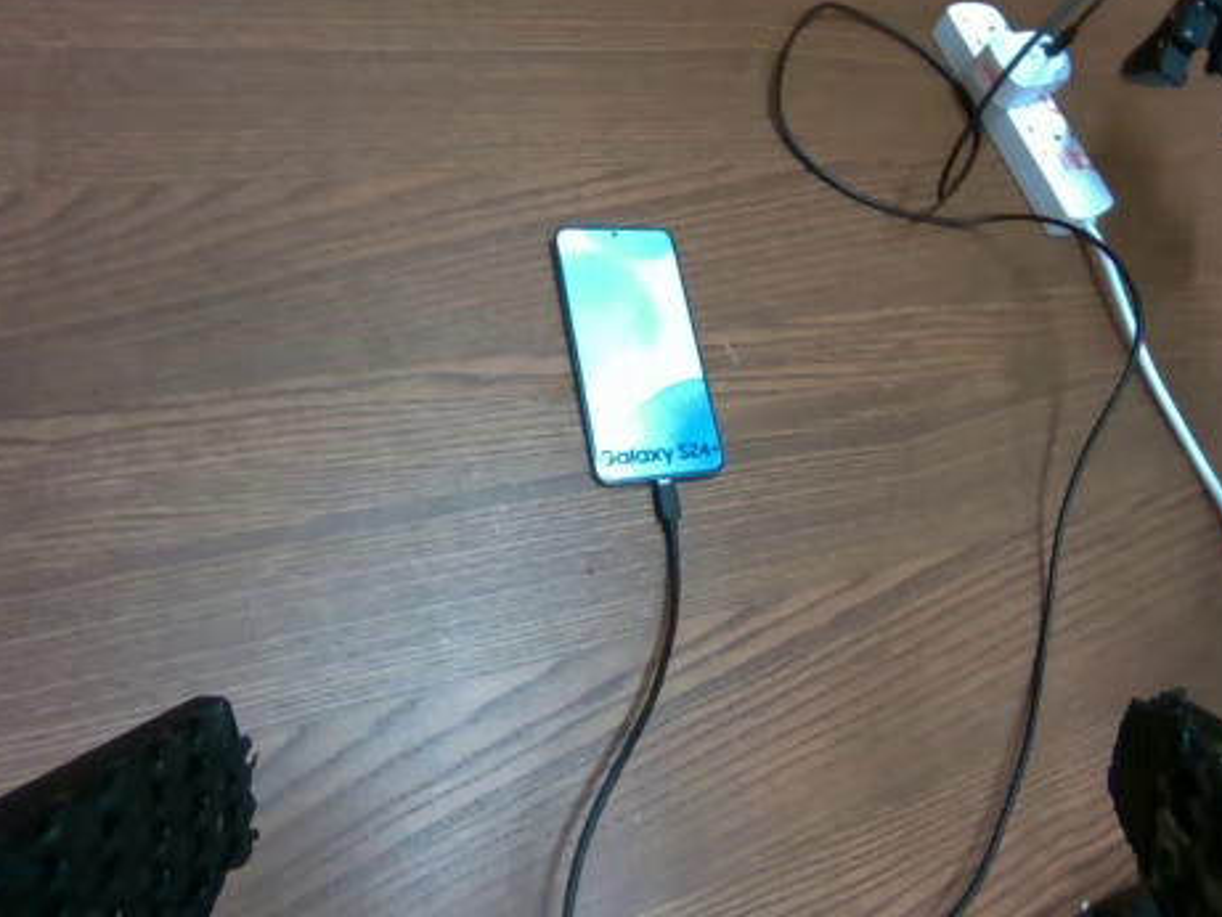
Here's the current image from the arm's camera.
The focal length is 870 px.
0.05 metres: is the phone at pixel (650,422) wider than that? (Y/N) Answer: Y
